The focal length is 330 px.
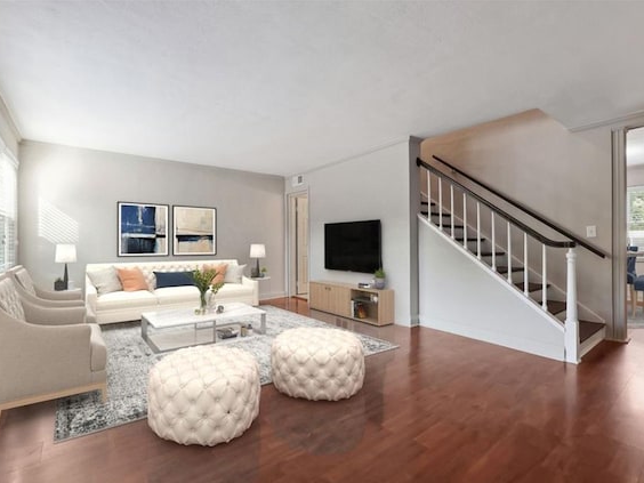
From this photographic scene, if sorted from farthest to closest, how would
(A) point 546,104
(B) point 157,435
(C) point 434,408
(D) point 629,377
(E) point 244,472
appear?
1. (A) point 546,104
2. (D) point 629,377
3. (C) point 434,408
4. (B) point 157,435
5. (E) point 244,472

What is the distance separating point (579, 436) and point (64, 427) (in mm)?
3145

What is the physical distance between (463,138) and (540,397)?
407cm

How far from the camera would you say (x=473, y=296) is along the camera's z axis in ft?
13.6

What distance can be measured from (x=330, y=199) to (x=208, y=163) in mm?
2260

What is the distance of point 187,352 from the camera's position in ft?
7.52

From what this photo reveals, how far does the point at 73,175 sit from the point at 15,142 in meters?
0.76

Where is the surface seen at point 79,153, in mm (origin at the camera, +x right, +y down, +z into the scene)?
(-3618, -1308, 4808)

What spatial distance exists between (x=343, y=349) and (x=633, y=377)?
2559 mm

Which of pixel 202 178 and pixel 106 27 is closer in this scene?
pixel 106 27

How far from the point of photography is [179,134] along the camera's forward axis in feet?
13.9

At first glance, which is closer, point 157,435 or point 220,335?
point 157,435

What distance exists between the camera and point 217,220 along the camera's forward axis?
610cm

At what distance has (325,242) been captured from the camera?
5.88 meters

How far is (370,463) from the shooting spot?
1.77 meters

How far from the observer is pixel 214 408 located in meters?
1.84

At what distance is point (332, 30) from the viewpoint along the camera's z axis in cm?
222

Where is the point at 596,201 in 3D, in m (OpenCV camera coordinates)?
(3.22, -0.47, 4.09)

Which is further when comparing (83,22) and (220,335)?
(220,335)

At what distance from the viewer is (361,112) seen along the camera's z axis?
144 inches

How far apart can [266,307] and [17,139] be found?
4250 millimetres

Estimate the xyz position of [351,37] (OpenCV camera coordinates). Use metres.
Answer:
(0.19, -1.40, 2.31)

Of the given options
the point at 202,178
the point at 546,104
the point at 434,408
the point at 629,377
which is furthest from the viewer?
the point at 202,178
